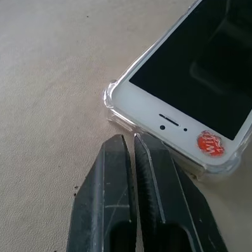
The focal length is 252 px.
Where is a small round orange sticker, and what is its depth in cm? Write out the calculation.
Pixel: (209, 144)
Edge pixels: (197, 138), (224, 151)
Size in pixels = √((224 − 197)² + (151 − 138)²) = 30 px
Real size ≈ 1.1 cm
Distance from the camera = focal length × real size ÷ size in pixels = 252 × 1.1 ÷ 30 = 9.2 cm
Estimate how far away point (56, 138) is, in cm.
11.2
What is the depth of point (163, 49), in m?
0.130
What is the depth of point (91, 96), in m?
0.126
